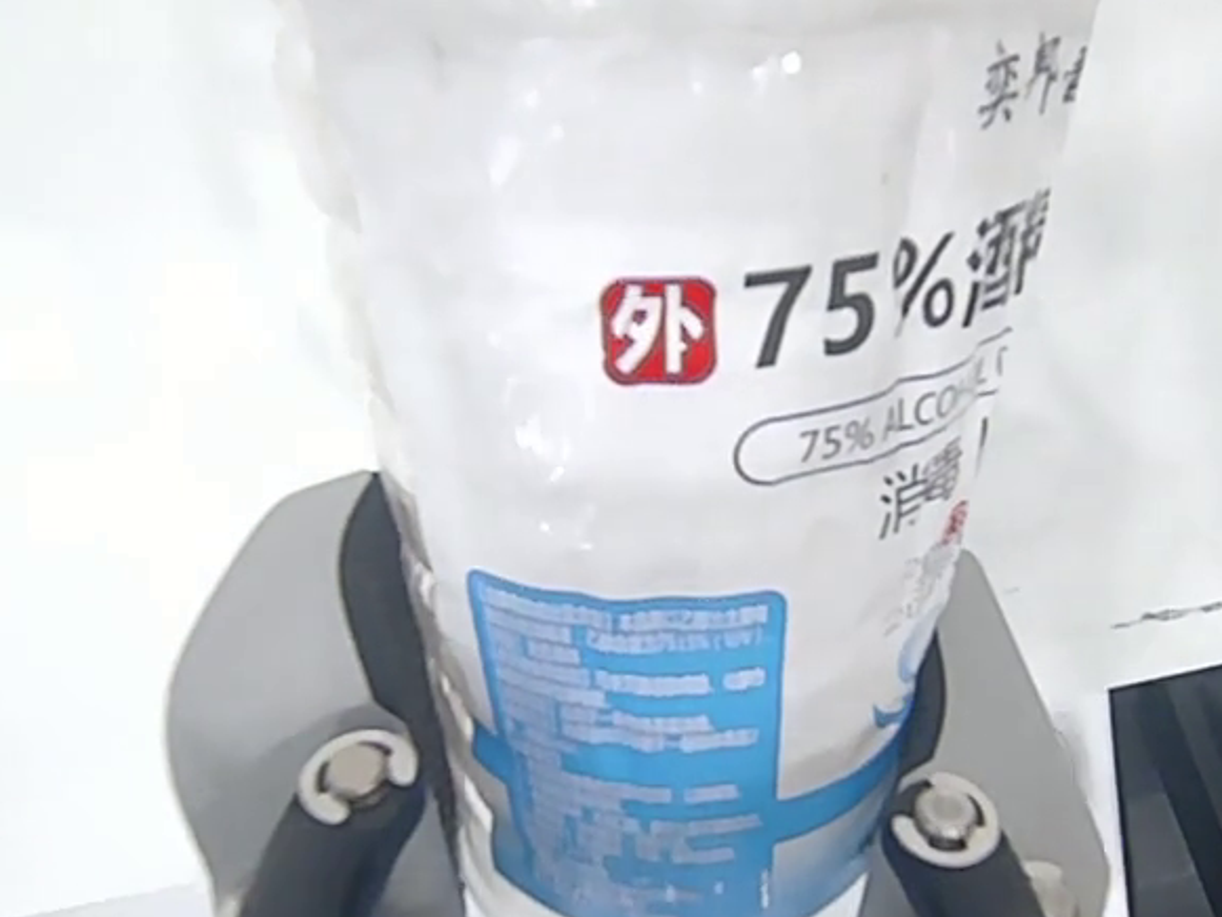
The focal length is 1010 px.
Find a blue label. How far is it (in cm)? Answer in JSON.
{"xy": [629, 747], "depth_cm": 9.1}
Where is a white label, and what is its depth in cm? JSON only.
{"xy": [705, 221], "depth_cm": 6.4}
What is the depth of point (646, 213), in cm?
6.4
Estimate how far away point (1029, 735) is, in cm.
10.5
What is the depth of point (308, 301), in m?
0.157
